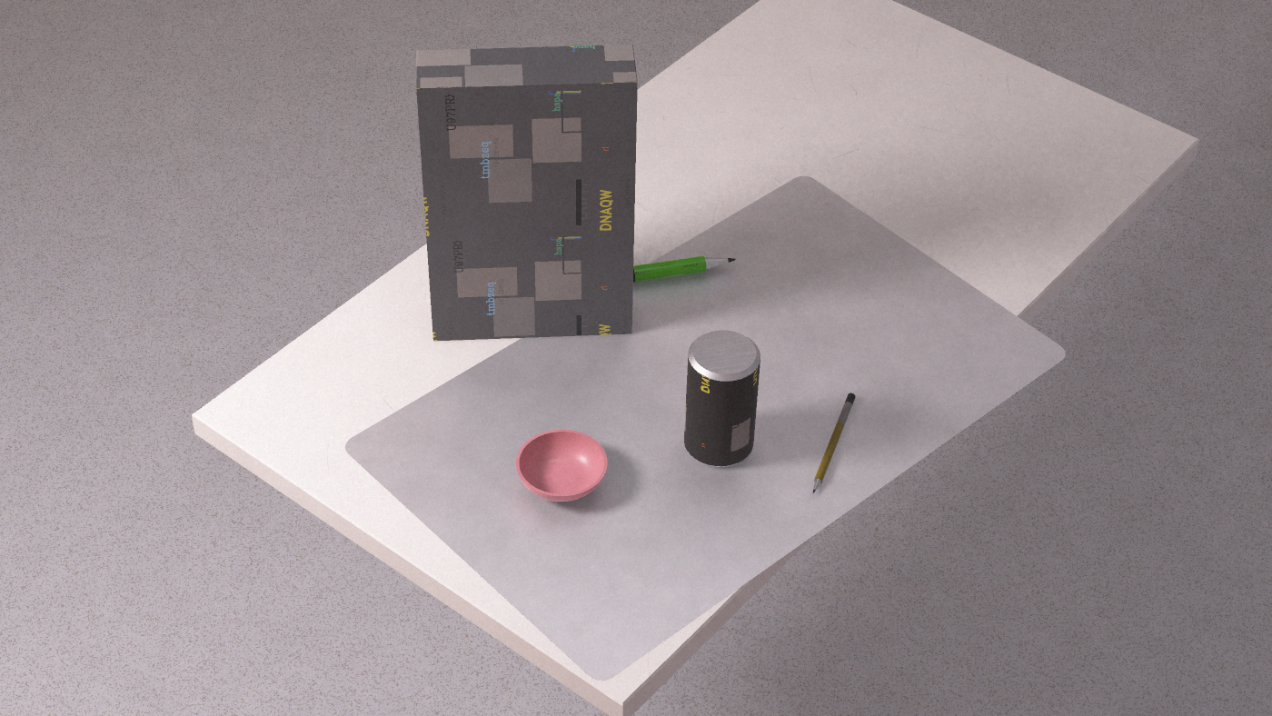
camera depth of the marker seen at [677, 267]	2.19 m
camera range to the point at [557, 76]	1.92 m
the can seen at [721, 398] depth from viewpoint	1.94 m
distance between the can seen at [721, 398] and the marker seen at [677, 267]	0.28 m
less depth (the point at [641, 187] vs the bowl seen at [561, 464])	the bowl seen at [561, 464]
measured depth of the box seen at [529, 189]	1.99 m
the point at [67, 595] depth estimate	2.77 m
